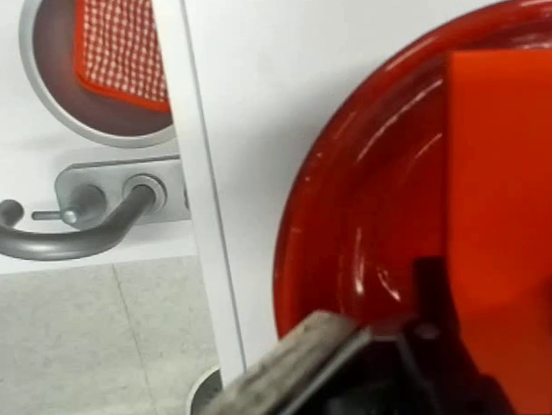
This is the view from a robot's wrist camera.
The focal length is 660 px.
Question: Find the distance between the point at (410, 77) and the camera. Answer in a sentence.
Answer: That's 16.1 centimetres.

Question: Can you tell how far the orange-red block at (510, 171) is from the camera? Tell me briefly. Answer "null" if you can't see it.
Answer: Roughly 14.7 centimetres from the viewpoint.

